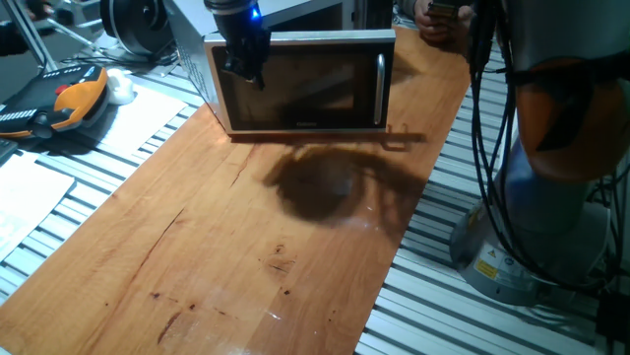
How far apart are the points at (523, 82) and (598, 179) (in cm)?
13.4
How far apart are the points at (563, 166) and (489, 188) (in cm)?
21.4
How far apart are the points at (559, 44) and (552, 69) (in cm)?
2.5
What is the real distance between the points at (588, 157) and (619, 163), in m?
0.036
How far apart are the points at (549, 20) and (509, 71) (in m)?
0.076
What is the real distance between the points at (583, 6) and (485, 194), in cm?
34.2
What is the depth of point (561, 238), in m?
0.660
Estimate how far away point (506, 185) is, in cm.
68.6
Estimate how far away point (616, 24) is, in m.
0.439
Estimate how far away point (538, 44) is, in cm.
47.3
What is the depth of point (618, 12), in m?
0.436
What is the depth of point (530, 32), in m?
0.476
